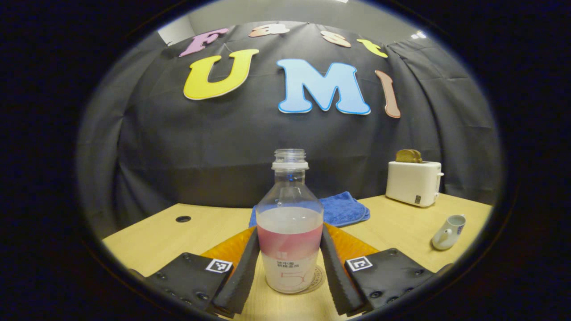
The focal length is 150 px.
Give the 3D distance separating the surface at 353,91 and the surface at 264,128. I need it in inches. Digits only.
16

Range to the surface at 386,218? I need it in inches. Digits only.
13

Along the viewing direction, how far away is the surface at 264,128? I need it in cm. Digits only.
47

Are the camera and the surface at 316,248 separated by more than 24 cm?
No.

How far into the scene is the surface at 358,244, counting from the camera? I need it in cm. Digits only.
9

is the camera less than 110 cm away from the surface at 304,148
Yes.

